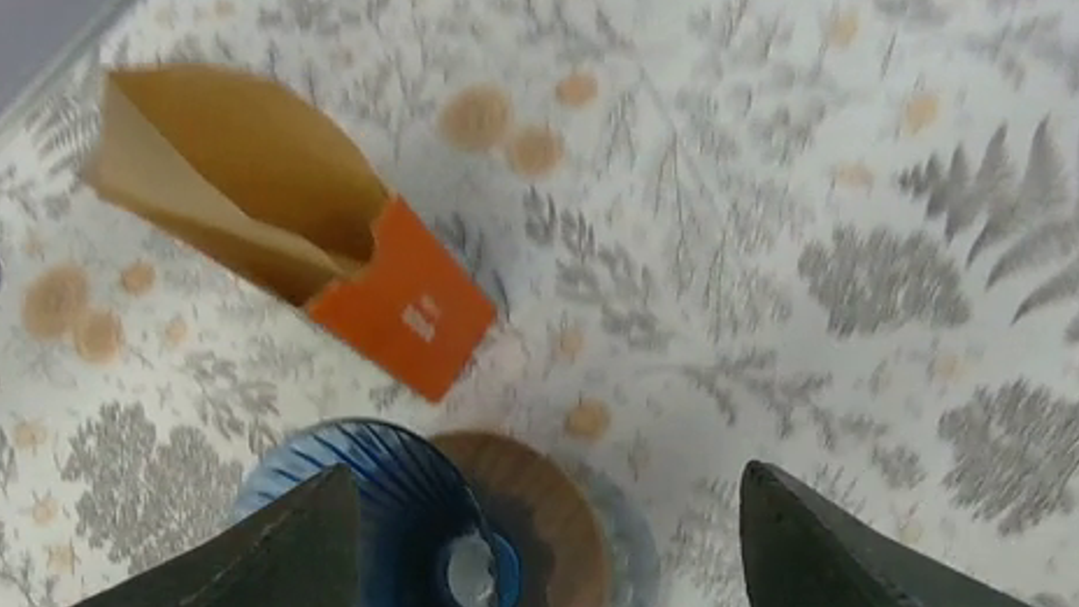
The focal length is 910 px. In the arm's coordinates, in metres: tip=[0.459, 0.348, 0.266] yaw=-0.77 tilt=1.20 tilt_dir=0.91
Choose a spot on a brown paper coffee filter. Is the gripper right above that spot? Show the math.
Brown paper coffee filter: pixel (533, 501)
Going straight down, the gripper lands at: (713, 595)
Offset right in the picture ≈ -0.046 m
Offset up in the picture ≈ 0.025 m
Picture right, in the arm's axes = (cos(yaw), sin(yaw)) = (cos(-0.77), sin(-0.77)) = (0.718, -0.696)
Picture up, in the arm's axes = (-sin(yaw), cos(yaw)) = (0.696, 0.718)
Move = offset right * picture right + offset up * picture up = -0.046 * (0.718, -0.696) + 0.025 * (0.696, 0.718) = (-0.016, 0.050) m
Goal = tip + move = (0.459, 0.348) + (-0.016, 0.050) = (0.443, 0.398) m
Length of the move = sqrt((-0.016)^2 + 0.050^2) = 0.052 m
Lined up (within 0.02 m)? 0.052 >= 0.02, so no
